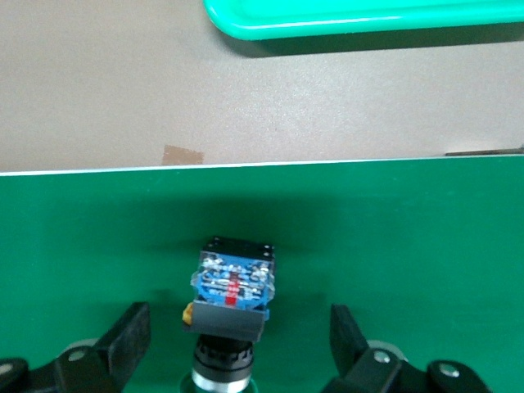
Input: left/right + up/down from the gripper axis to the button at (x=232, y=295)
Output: left by 0.3 cm and up by 2.1 cm
